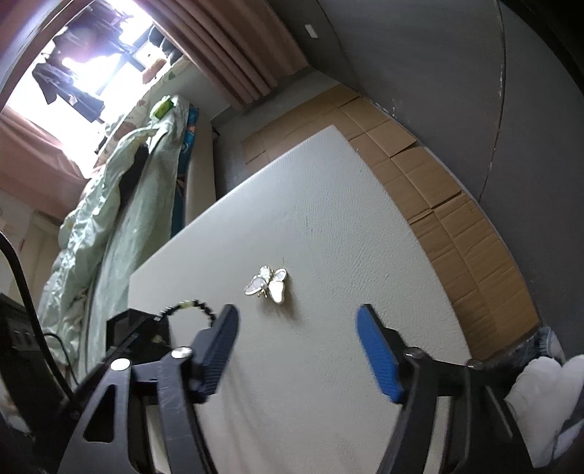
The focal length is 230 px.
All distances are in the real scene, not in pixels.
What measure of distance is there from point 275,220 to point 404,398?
0.603ft

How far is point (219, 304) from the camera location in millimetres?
213

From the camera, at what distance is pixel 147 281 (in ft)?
1.010

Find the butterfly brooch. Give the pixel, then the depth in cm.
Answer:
[268,284], 18.6 cm

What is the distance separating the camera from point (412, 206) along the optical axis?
582mm

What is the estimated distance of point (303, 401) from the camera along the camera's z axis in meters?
0.140

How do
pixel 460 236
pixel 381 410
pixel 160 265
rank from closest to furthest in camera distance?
pixel 381 410
pixel 160 265
pixel 460 236

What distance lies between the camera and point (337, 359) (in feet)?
0.462

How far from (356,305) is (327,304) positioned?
2.2 centimetres

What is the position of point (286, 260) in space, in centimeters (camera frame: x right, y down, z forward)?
(-0.8, 0.8, 19.1)

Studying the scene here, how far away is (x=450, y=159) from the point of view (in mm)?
517

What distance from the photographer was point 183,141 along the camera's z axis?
83.2 centimetres

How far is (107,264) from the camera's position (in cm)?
48.1

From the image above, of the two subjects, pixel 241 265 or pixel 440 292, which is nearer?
pixel 440 292

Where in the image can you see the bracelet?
(189, 308)

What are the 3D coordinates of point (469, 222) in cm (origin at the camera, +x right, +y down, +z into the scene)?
(48.0, -7.8, 48.1)

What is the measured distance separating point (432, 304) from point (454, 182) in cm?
62.3

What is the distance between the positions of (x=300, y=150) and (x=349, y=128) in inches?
29.16
